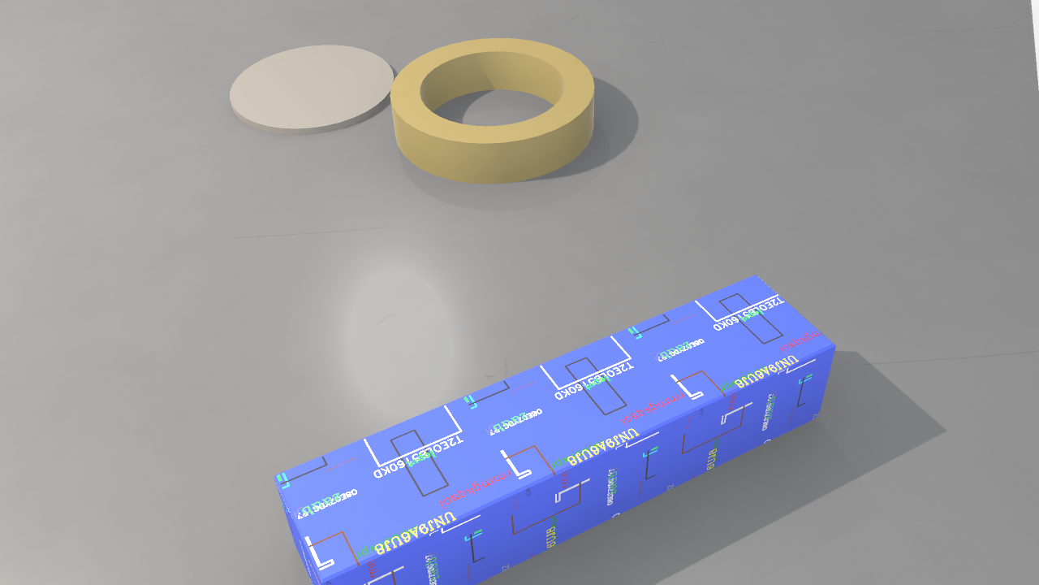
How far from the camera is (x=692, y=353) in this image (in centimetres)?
35.5

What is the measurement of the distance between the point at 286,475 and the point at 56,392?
14.3cm

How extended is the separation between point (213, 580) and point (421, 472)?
84mm

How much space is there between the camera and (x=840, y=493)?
356mm

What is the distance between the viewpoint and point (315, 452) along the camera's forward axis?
378mm

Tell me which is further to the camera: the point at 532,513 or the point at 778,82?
the point at 778,82

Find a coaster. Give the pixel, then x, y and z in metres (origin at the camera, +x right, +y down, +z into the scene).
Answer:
(312, 89), at (-0.118, -0.115, 0.570)

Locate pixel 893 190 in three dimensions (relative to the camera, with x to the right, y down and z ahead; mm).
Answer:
(181, -49, 488)

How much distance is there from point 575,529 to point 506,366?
8.6 cm

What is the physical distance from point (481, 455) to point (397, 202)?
201 millimetres

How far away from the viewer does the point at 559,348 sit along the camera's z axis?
16.34 inches

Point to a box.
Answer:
[558,444]

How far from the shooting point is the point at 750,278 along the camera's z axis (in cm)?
38.4

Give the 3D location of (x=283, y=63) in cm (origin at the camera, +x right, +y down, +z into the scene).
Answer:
(-13.9, -13.5, 59.4)

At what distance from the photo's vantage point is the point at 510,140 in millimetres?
489

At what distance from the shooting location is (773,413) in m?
0.363

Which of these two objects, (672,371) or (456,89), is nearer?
(672,371)

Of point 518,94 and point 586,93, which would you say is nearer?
point 586,93

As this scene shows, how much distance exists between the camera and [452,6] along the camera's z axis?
0.652 m
